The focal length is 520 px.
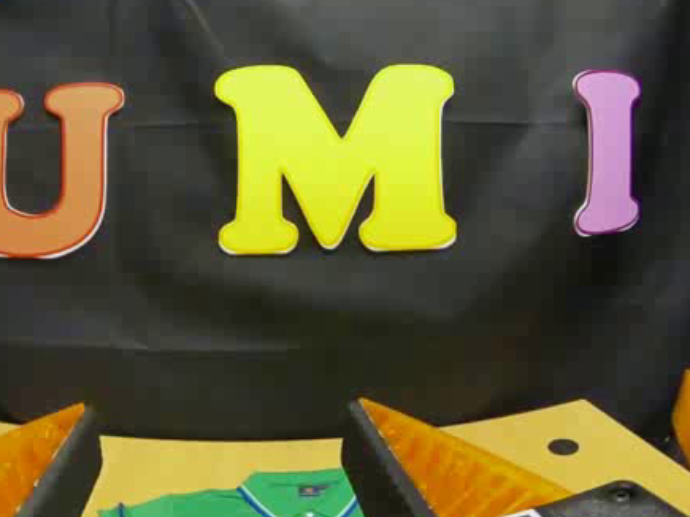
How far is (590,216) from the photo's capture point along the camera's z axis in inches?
29.91

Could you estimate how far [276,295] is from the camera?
69.0 centimetres

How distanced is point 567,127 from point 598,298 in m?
0.326

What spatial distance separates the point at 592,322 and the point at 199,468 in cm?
67.8

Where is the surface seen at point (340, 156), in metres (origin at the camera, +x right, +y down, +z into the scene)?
(-0.004, -0.156, 0.676)

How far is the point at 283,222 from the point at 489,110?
37.2 cm

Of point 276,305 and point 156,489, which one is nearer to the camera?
point 156,489

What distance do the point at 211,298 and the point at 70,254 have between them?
0.695ft

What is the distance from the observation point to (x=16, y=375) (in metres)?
0.642

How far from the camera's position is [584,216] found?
758 mm

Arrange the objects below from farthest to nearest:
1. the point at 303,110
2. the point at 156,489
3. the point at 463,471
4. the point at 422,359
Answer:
the point at 422,359 > the point at 303,110 > the point at 156,489 > the point at 463,471

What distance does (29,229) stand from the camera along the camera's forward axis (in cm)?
60.3

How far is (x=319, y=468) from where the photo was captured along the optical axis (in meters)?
0.652

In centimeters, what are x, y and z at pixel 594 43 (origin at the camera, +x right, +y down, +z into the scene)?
(45.5, -39.3, 73.3)

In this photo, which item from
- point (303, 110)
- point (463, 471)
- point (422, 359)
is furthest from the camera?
point (422, 359)

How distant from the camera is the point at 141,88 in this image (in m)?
0.612

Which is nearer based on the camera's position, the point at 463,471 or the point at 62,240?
the point at 463,471

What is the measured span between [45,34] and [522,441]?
994 millimetres

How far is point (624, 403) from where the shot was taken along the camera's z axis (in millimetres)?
813

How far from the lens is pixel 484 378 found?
802 millimetres

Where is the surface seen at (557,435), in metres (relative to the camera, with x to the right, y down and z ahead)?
(0.352, 0.320, 0.720)

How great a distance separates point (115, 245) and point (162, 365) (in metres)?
0.212

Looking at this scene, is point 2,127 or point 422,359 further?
point 422,359
